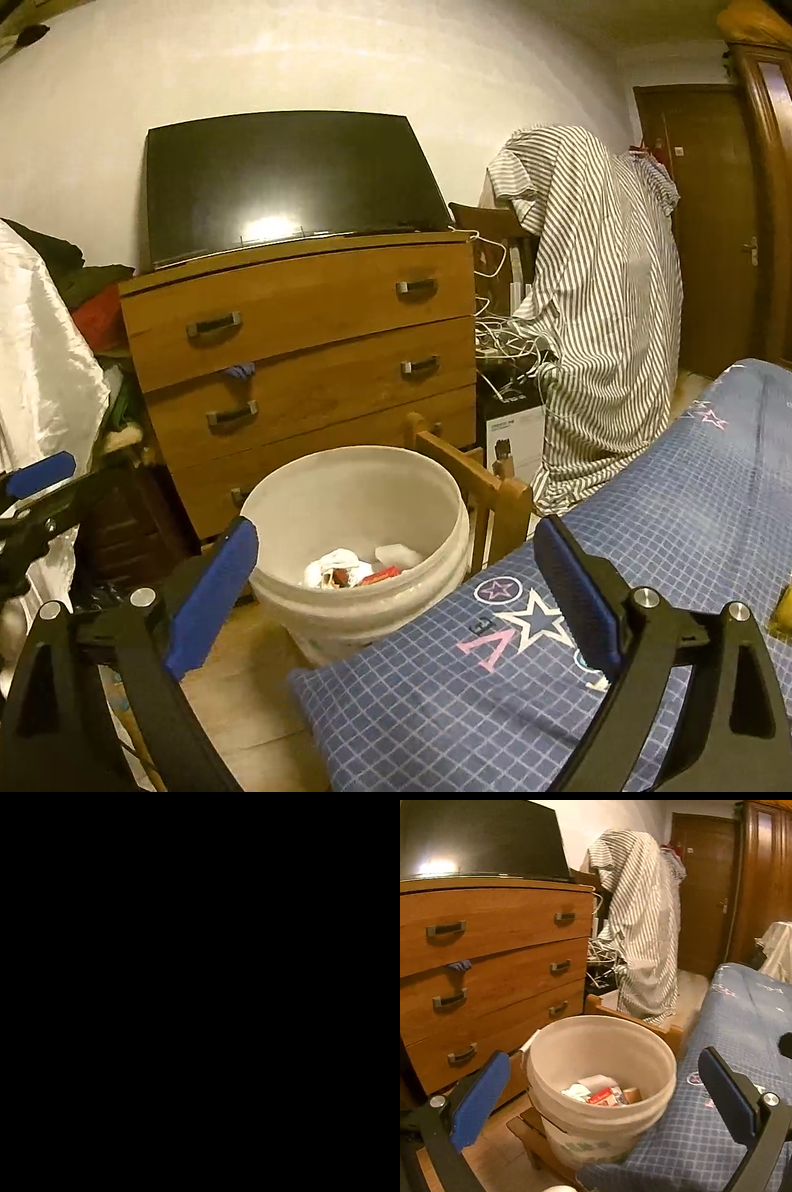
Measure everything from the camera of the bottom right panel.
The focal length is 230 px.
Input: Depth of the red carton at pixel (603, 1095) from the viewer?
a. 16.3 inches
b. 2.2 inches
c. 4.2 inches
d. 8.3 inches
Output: a. 16.3 inches
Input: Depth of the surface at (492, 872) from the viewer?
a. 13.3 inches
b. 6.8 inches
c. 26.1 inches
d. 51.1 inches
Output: c. 26.1 inches
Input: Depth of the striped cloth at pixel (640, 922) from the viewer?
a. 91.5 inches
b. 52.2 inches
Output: b. 52.2 inches
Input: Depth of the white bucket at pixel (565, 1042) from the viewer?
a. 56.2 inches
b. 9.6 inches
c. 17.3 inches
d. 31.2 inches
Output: c. 17.3 inches
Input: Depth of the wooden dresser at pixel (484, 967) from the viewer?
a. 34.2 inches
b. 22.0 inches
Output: b. 22.0 inches
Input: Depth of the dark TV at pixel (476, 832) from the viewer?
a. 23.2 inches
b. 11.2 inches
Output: a. 23.2 inches
